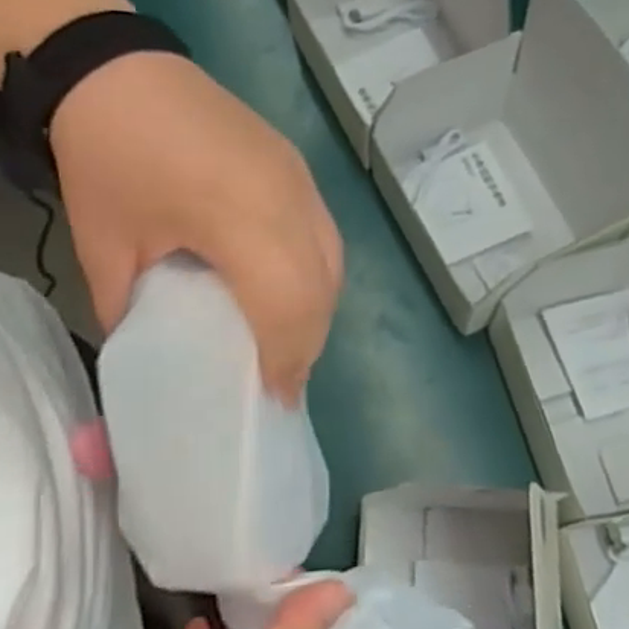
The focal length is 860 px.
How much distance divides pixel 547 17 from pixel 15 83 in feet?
1.068

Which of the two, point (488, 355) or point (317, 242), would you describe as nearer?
point (317, 242)

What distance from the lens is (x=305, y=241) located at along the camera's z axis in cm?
30.4

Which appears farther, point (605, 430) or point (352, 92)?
point (352, 92)

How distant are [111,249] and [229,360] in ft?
0.201

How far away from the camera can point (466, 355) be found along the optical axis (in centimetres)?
61.0

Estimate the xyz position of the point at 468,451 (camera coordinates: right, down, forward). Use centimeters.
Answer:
(10.5, 9.3, 58.8)

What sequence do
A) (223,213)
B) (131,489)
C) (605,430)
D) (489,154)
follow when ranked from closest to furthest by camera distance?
(223,213) < (131,489) < (605,430) < (489,154)

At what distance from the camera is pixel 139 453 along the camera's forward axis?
1.044ft

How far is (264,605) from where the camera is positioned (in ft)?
1.182

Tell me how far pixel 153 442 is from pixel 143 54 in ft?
0.465

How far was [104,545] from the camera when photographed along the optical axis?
0.444 meters

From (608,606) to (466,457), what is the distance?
0.413 ft

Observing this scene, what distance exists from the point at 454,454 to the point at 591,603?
12.5 cm

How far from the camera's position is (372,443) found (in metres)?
0.602

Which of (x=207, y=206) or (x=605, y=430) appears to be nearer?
(x=207, y=206)

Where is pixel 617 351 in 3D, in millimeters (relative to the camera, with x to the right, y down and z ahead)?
(211, 26, 590)

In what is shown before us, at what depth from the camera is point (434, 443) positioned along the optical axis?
0.595 m

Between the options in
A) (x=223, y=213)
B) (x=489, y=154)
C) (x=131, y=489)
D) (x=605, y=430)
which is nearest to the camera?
(x=223, y=213)

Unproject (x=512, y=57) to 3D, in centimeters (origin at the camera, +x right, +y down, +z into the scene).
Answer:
(13.5, -17.6, 57.0)

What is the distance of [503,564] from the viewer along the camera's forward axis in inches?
22.03

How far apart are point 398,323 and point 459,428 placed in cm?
8.6

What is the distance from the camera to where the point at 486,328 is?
2.005 feet
